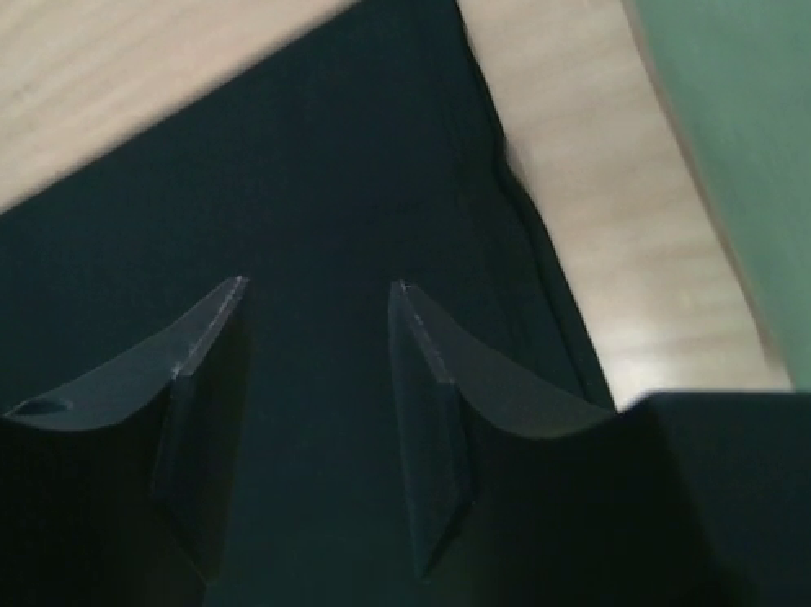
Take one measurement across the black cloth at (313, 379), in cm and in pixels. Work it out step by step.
True size ~ 25.9 cm
Edge pixels: (160, 123), (407, 536)
Size in the image = sqrt((407 - 160)**2 + (536 - 123)**2) = 481 px
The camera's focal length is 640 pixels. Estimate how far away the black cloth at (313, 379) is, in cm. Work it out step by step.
Depth = focal length * true size / size in the image = 640 * 25.9 / 481 = 34.5 cm
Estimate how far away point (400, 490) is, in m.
0.306
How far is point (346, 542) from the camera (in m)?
0.324
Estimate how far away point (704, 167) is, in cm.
21.5
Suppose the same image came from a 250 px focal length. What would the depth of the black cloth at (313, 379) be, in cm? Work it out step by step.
Depth = focal length * true size / size in the image = 250 * 25.9 / 481 = 13.5 cm
